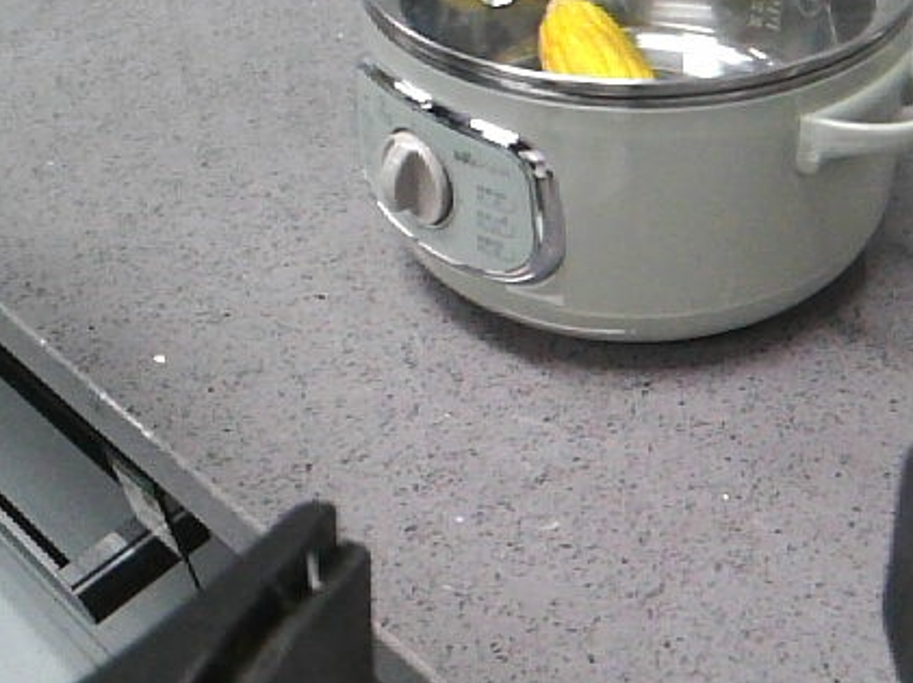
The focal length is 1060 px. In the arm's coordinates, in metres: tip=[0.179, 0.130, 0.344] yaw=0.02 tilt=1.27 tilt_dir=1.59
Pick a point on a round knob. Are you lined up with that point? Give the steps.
Round knob: at (413, 183)
Where the gripper would land if lowered straight down: below the image
Offset right in the image ≈ -0.078 m
Offset up in the image ≈ 0.284 m
Image right, in the arm's axes = (cos(yaw), sin(yaw)) = (cos(0.02), sin(0.02)) = (1.000, 0.020)
Image up, in the arm's axes = (-sin(yaw), cos(yaw)) = (-0.020, 1.000)
Move = offset right · image right + offset up · image up = -0.078 · (1.000, 0.020) + 0.284 · (-0.020, 1.000) = (-0.084, 0.282) m
New position = tip + move = (0.179, 0.130) + (-0.084, 0.282) = (0.095, 0.412) m
Length of the move = √((-0.084)² + 0.282²) = 0.294 m
Lined up (within 0.02 m)? 0.294 ≥ 0.02, so no
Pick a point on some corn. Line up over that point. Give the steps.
Corn: at (580, 37)
Where the gripper would land if lowered straight down: below the image
Offset right in the image ≈ -0.014 m
Offset up in the image ≈ 0.391 m
Image right, in the arm's axes = (cos(yaw), sin(yaw)) = (cos(0.02), sin(0.02)) = (1.000, 0.020)
Image up, in the arm's axes = (-sin(yaw), cos(yaw)) = (-0.020, 1.000)
Move = offset right · image right + offset up · image up = -0.014 · (1.000, 0.020) + 0.391 · (-0.020, 1.000) = (-0.022, 0.391) m
New position = tip + move = (0.179, 0.130) + (-0.022, 0.391) = (0.157, 0.521) m
Length of the move = √((-0.022)² + 0.391²) = 0.392 m
Lined up already (within 0.02 m)? 0.392 ≥ 0.02, so no
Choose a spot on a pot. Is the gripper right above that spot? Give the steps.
Pot: at (677, 204)
Where the gripper would land if lowered straight down: below the image
Offset right in the image ≈ 0.024 m
Offset up in the image ≈ 0.260 m
Image right, in the arm's axes = (cos(yaw), sin(yaw)) = (cos(0.02), sin(0.02)) = (1.000, 0.020)
Image up, in the arm's axes = (-sin(yaw), cos(yaw)) = (-0.020, 1.000)
Move = offset right · image right + offset up · image up = 0.024 · (1.000, 0.020) + 0.260 · (-0.020, 1.000) = (0.019, 0.260) m
New position = tip + move = (0.179, 0.130) + (0.019, 0.260) = (0.198, 0.390) m
Length of the move = √(0.019² + 0.260²) = 0.261 m
Lined up (within 0.02 m)? 0.261 ≥ 0.02, so no
